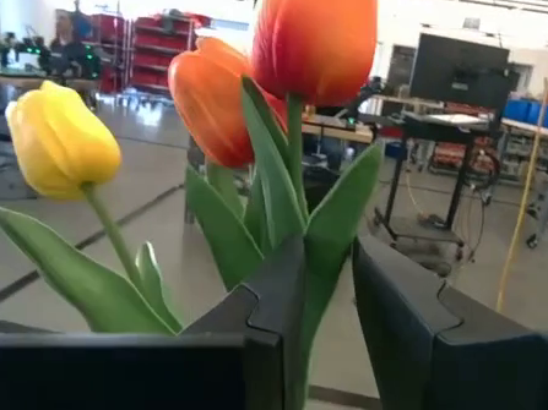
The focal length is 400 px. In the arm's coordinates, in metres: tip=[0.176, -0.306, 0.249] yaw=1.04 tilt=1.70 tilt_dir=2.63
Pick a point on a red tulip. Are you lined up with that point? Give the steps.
Red tulip: pixel (316, 29)
Where the gripper would land if it went straight down: (338, 253)
Gap right in the picture: about -0.015 m
Gap up in the picture: about 0.010 m
Picture right, in the arm's axes = (cos(yaw), sin(yaw)) = (cos(1.04), sin(1.04)) = (0.506, 0.862)
Picture up, in the arm's axes = (-sin(yaw), cos(yaw)) = (-0.862, 0.506)
Move = gap right * picture right + gap up * picture up = -0.015 * (0.506, 0.862) + 0.010 * (-0.862, 0.506) = (-0.016, -0.008) m
Goal = tip + move = (0.176, -0.306) + (-0.016, -0.008) = (0.160, -0.314) m
Length of the move = sqrt((-0.016)^2 + (-0.008)^2) = 0.018 m
Lined up (within 0.02 m)? 0.018 < 0.02, so yes
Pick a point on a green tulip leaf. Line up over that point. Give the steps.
Green tulip leaf: pixel (283, 214)
Where the gripper would land if it went straight down: (338, 253)
Gap right in the picture: about -0.016 m
Gap up in the picture: about 0.004 m
Picture right, in the arm's axes = (cos(yaw), sin(yaw)) = (cos(1.04), sin(1.04)) = (0.506, 0.862)
Picture up, in the arm's axes = (-sin(yaw), cos(yaw)) = (-0.862, 0.506)
Move = gap right * picture right + gap up * picture up = -0.016 * (0.506, 0.862) + 0.004 * (-0.862, 0.506) = (-0.012, -0.012) m
Goal = tip + move = (0.176, -0.306) + (-0.012, -0.012) = (0.164, -0.318) m
Length of the move = sqrt((-0.012)^2 + (-0.012)^2) = 0.017 m
Lined up before the move (within 0.02 m)? 0.017 < 0.02, so yes
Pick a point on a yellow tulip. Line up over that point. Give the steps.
Yellow tulip: pixel (65, 146)
Where the gripper would land if it went straight down: (338, 253)
Gap right in the picture: about -0.101 m
Gap up in the picture: about 0.045 m
Picture right, in the arm's axes = (cos(yaw), sin(yaw)) = (cos(1.04), sin(1.04)) = (0.506, 0.862)
Picture up, in the arm's axes = (-sin(yaw), cos(yaw)) = (-0.862, 0.506)
Move = gap right * picture right + gap up * picture up = -0.101 * (0.506, 0.862) + 0.045 * (-0.862, 0.506) = (-0.090, -0.064) m
Goal = tip + move = (0.176, -0.306) + (-0.090, -0.064) = (0.086, -0.370) m
Length of the move = sqrt((-0.090)^2 + (-0.064)^2) = 0.110 m
Lined up before the move (within 0.02 m)? 0.110 >= 0.02, so no
